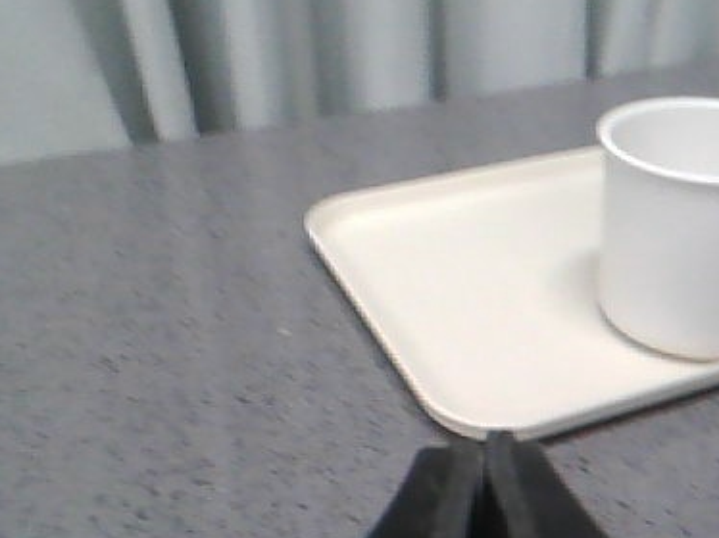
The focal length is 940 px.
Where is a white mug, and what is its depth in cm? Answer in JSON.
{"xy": [704, 262], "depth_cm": 37.9}
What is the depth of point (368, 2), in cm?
65.9
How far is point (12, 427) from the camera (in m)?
0.370
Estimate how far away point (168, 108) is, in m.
0.626
